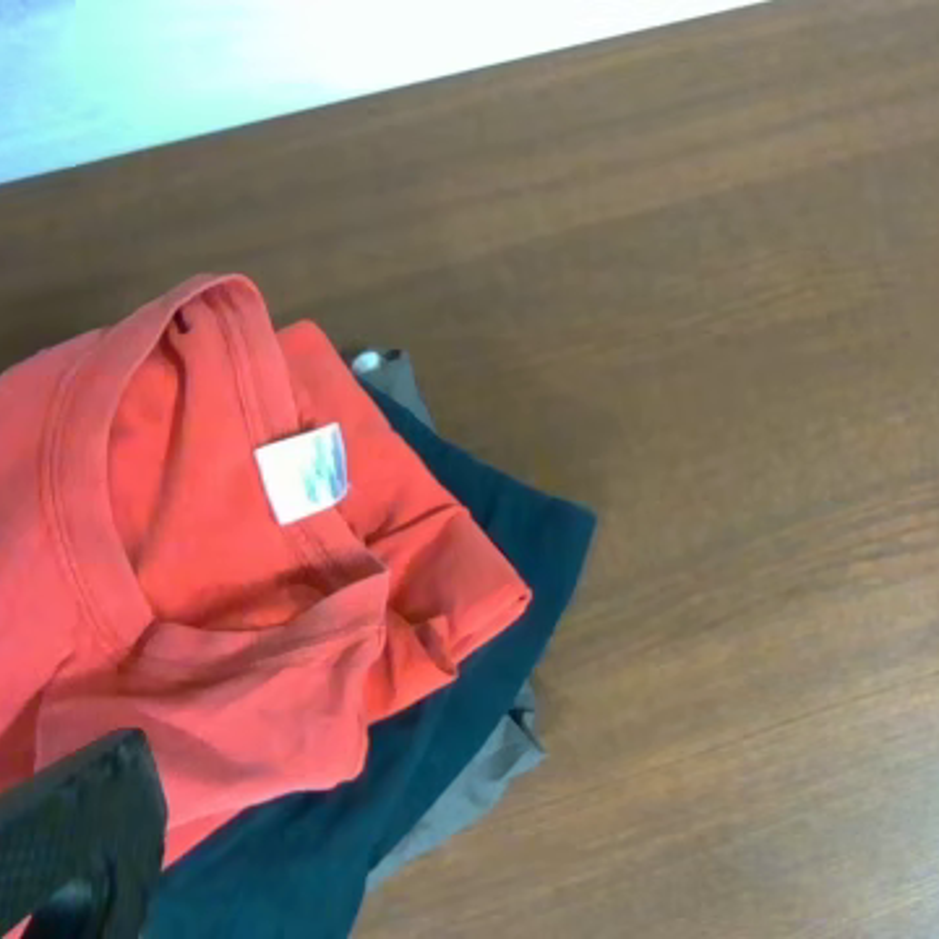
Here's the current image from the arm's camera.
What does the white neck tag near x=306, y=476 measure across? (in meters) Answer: ~0.035 m
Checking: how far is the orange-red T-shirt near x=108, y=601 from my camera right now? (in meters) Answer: ~0.325 m
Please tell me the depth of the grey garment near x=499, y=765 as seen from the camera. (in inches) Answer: ~16.9 in
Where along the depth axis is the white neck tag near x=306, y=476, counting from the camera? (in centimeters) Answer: ~36.0 cm
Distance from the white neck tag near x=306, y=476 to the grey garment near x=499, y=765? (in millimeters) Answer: ~179 mm
